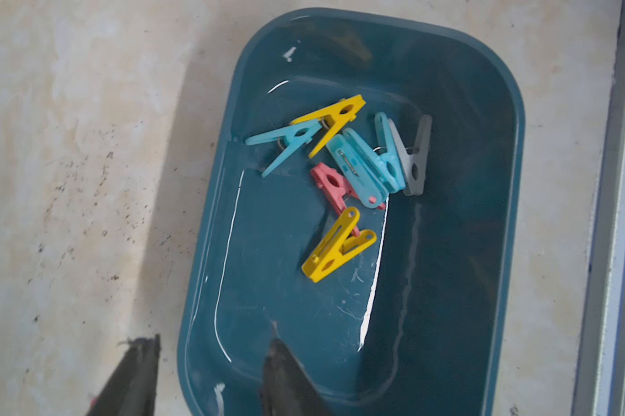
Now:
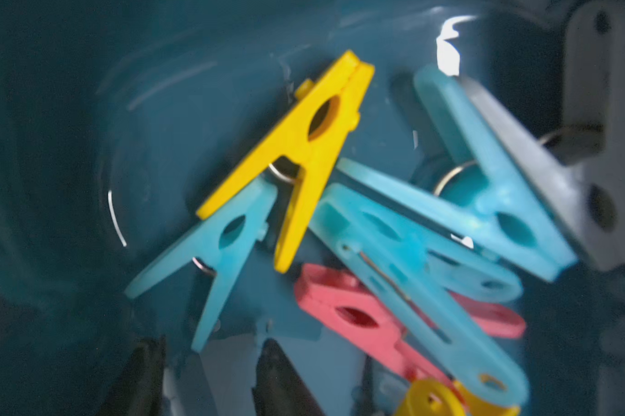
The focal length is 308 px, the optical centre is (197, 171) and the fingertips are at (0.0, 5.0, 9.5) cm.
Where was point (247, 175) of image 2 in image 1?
[314, 115]
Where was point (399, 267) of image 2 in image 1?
[355, 159]
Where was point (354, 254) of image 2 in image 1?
[340, 155]
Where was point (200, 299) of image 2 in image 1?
[273, 157]
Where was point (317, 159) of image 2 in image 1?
[339, 121]
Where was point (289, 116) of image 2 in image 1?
[336, 104]
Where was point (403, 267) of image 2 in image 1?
[356, 159]
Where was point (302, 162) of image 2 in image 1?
[334, 119]
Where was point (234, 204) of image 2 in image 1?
[305, 123]
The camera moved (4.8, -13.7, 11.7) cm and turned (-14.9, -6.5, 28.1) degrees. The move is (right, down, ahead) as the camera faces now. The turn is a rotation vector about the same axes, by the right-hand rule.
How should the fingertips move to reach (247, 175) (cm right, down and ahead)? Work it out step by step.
Match in image 1: (314, 115)
Lens distortion: small
Corrected for the turn = (314, 115) rotated by (14.9, 6.5, -28.1) degrees = (302, -44)
Shift in y = -44 - 175 = -219 px
Pixels from centre = -44 - 171 = -215 px
Depth = (focal length · move down - pixels from centre · move ahead) / shift = (308 · (-13.7) - (-215) · 11.7) / (-219) = (-4219.6 - (-2515.5)) / (-219) = -1704.1 / (-219) = 7.8 cm
Right of the camera = (x - centre x) · depth / focal length = (247 - 197) · 7.8 / 308 = 1.3 cm
Down from the camera = (y - centre y) · depth / focal length = (175 - 171) · 7.8 / 308 = 0.1 cm
From the fingertips = (right, down, depth) - fingertips = (1.3, 0.1, 7.8) - (0.0, 5.0, 9.5) = (1.3, -4.9, -1.7) cm
Between the fingers? no
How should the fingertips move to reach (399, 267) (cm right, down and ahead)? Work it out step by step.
Match in image 1: (355, 159)
Lens distortion: small
Corrected for the turn = (355, 159) rotated by (14.9, 6.5, -28.1) degrees = (367, -20)
Shift in y = -20 - 267 = -287 px
Pixels from centre = -20 - 171 = -191 px
Depth = (focal length · move down - pixels from centre · move ahead) / shift = (308 · (-13.7) - (-191) · 11.7) / (-287) = (-4219.6 - (-2234.7)) / (-287) = -1984.9 / (-287) = 6.9 cm
Right of the camera ≈ 4.5 cm
Down from the camera ≈ 2.0 cm
From the fingertips = (right, down, depth) - fingertips = (4.5, 2.0, 6.9) - (0.0, 5.0, 9.5) = (4.5, -3.0, -2.6) cm
Between the fingers? no
